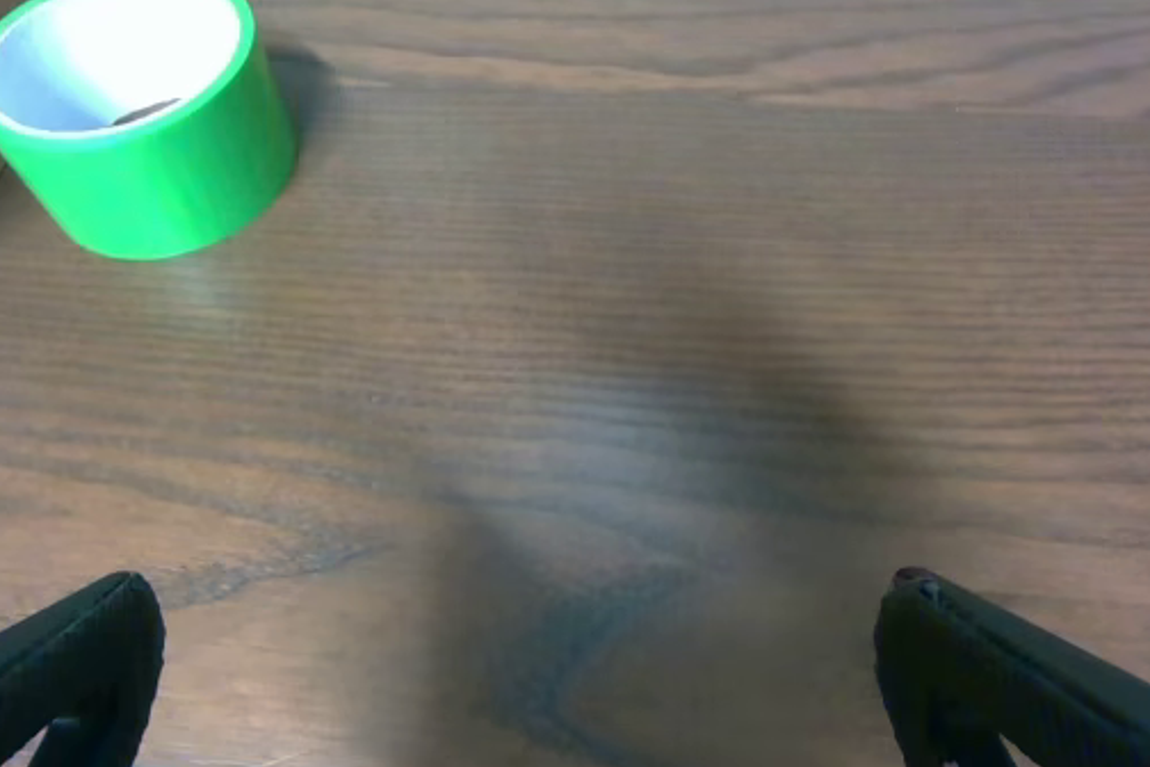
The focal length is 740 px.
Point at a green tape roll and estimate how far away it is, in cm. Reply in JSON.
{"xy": [119, 99], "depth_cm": 26.9}
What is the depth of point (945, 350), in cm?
22.1
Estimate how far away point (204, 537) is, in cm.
19.6
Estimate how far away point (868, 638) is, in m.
0.179
